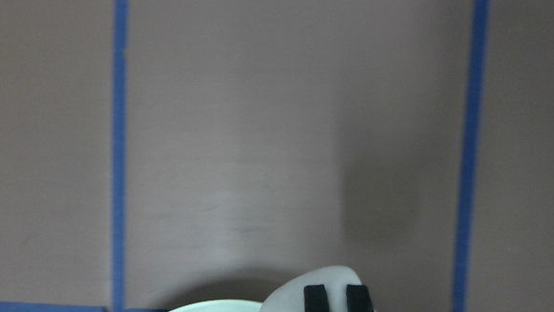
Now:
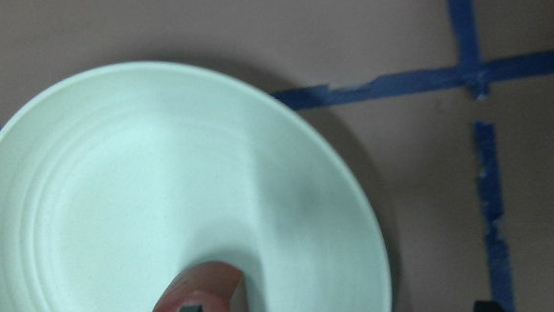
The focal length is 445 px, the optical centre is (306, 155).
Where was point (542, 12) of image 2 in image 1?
[496, 287]
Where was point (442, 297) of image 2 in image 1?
out of view
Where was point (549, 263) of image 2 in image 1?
out of view
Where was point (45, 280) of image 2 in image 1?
out of view
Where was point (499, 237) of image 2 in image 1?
out of view
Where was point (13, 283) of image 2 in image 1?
out of view
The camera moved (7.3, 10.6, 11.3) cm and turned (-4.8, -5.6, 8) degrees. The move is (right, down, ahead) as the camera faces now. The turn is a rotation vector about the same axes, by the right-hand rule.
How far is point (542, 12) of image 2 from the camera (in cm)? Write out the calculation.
Match in image 1: (496, 287)
Lens distortion: small
Without the rotation = (496, 287) rotated by (4.8, 5.6, -8) degrees = (560, 222)
Parallax in y = 222 − 12 = 210 px
Pixels from centre = 222 − 155 = 67 px
Depth = (focal length × move down − pixels from centre × move ahead) ÷ parallax = (445 × 10.6 − 67 × 11.3) ÷ 210 = (4717 − 757.1) ÷ 210 = 3959.9 ÷ 210 = 18.9 cm
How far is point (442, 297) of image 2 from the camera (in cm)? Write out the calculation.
Match in image 1: out of view, so can't triangulate
Depth by eye ≈ 22.0 cm
